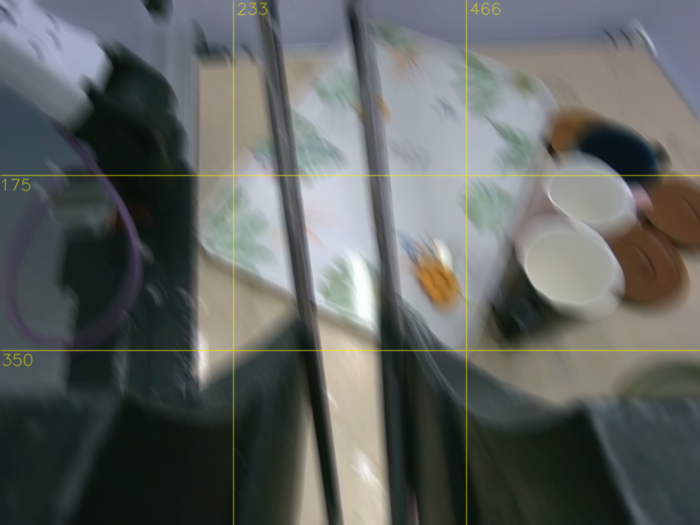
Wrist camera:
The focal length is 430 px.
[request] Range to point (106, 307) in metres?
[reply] Approximately 0.408m.
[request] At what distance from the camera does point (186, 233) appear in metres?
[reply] Estimated at 0.457m.
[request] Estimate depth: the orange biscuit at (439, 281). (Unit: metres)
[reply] 0.444m, roughly.
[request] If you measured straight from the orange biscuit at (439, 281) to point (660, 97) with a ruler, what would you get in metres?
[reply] About 0.494m apart.
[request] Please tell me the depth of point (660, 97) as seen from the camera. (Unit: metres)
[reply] Around 0.635m.
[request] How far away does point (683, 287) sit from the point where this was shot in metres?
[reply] Estimated at 0.465m.
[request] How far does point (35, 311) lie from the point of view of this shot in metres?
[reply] 0.403m or so.
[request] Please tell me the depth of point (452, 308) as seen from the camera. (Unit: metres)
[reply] Maybe 0.440m.
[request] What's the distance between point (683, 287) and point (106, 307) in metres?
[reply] ~0.599m
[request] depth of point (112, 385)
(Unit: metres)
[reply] Its depth is about 0.377m.
